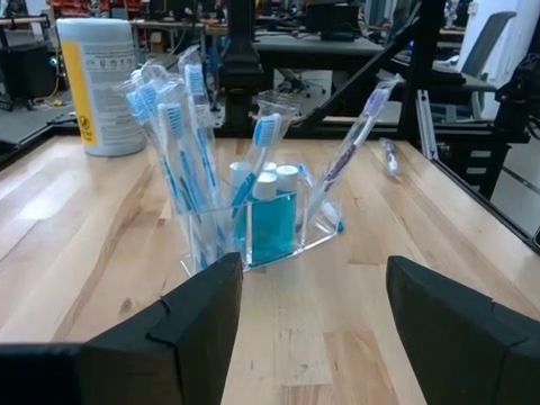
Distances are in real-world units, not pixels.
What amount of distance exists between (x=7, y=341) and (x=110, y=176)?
31.2 centimetres

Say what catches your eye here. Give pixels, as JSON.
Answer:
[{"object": "clear plastic holder", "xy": [269, 230]}]

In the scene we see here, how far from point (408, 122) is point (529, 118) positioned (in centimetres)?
29.6

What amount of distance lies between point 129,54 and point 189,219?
406 mm

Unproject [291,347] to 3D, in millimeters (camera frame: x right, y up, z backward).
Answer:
(18, -121, -302)

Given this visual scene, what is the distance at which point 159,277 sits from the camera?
37.2cm

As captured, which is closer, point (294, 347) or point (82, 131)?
point (294, 347)

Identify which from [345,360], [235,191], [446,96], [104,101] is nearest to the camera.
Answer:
[345,360]

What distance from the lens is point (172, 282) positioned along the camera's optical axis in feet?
1.210

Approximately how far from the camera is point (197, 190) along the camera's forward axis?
331mm

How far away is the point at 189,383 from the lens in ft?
0.214

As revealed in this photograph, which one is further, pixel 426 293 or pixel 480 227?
pixel 480 227

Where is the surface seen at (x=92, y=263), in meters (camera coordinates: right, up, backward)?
(-0.188, -0.065, -0.392)

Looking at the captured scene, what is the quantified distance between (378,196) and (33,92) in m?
4.078

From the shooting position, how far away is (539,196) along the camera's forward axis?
7.281 feet

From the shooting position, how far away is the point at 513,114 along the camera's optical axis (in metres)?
0.815

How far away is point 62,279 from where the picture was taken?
369 mm

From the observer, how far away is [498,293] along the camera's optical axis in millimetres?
363
